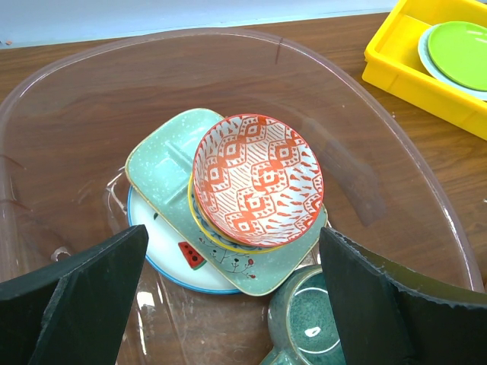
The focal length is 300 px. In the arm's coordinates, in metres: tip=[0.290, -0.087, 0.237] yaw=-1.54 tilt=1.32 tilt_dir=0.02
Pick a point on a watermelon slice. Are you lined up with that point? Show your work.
Watermelon slice: pixel (195, 260)
Where the gripper would land if lowered vertically: (233, 284)
Error right in the image ≈ -0.040 m
Error up in the image ≈ 0.026 m
Image right, in the arm's axes = (cos(yaw), sin(yaw)) = (cos(-1.54), sin(-1.54)) = (0.031, -1.000)
Image up, in the arm's axes = (-sin(yaw), cos(yaw)) = (1.000, 0.031)
Move = error right × image right + error up × image up = -0.040 × (0.031, -1.000) + 0.026 × (1.000, 0.031) = (0.025, 0.041) m
New position = tip + move = (0.290, -0.087) + (0.025, 0.041) = (0.315, -0.046) m
Distance to move = √(0.025² + 0.041²) = 0.048 m
Lined up (within 0.02 m)? 0.048 ≥ 0.02, so no
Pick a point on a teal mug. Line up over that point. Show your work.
Teal mug: pixel (303, 331)
Where the gripper would land if lowered vertically: (233, 284)
Error right in the image ≈ 0.078 m
Error up in the image ≈ -0.040 m
Image right, in the arm's axes = (cos(yaw), sin(yaw)) = (cos(-1.54), sin(-1.54)) = (0.031, -1.000)
Image up, in the arm's axes = (-sin(yaw), cos(yaw)) = (1.000, 0.031)
Move = error right × image right + error up × image up = 0.078 × (0.031, -1.000) + (-0.040) × (1.000, 0.031) = (-0.038, -0.079) m
New position = tip + move = (0.290, -0.087) + (-0.038, -0.079) = (0.252, -0.166) m
Distance to move = √((-0.038)² + (-0.079)²) = 0.088 m
Already lined up (within 0.02 m)? 0.088 ≥ 0.02, so no
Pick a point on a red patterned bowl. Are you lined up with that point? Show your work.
Red patterned bowl: pixel (257, 178)
Where the gripper would land if lowered vertically: (233, 284)
Error right in the image ≈ 0.023 m
Error up in the image ≈ 0.096 m
Image right, in the arm's axes = (cos(yaw), sin(yaw)) = (cos(-1.54), sin(-1.54)) = (0.031, -1.000)
Image up, in the arm's axes = (-sin(yaw), cos(yaw)) = (1.000, 0.031)
Move = error right × image right + error up × image up = 0.023 × (0.031, -1.000) + 0.096 × (1.000, 0.031) = (0.097, -0.020) m
New position = tip + move = (0.290, -0.087) + (0.097, -0.020) = (0.387, -0.107) m
Distance to move = √(0.097² + (-0.020)²) = 0.099 m
Lined up (within 0.02 m)? 0.099 ≥ 0.02, so no
